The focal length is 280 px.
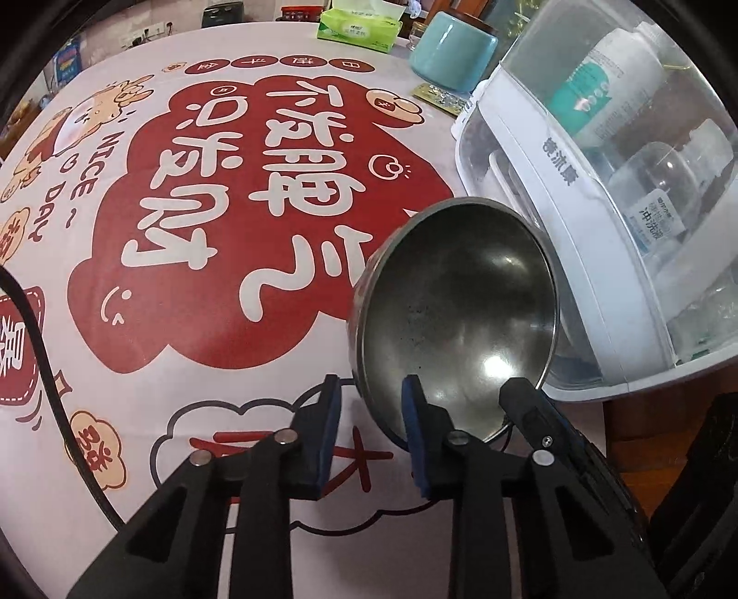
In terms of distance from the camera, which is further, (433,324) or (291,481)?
(433,324)

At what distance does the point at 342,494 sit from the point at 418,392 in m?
0.080

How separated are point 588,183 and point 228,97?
32.3 cm

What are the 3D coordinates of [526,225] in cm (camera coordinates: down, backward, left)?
(-4.0, -11.2, -7.4)

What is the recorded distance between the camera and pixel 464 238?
12.6 cm

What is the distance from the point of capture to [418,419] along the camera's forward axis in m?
0.087

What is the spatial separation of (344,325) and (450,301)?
2.41 inches

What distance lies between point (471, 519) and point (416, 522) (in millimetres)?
116

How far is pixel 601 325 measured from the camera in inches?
4.16

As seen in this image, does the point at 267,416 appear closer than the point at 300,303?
Yes

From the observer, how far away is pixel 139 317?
0.129 meters

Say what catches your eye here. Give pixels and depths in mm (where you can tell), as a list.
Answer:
- clear lid [576,194]
- teal mug [452,50]
- red-and-white tablecloth [230,184]: 174 mm
- steel bowl [461,314]: 138 mm
- green tissue pack [360,27]

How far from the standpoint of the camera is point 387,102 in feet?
0.855

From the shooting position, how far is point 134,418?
0.363ft

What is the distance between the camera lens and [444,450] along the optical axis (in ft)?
0.241

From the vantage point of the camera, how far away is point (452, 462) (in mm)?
69

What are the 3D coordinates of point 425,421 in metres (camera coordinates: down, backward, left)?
(0.035, -0.086, -0.019)

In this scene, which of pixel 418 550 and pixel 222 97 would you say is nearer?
pixel 418 550
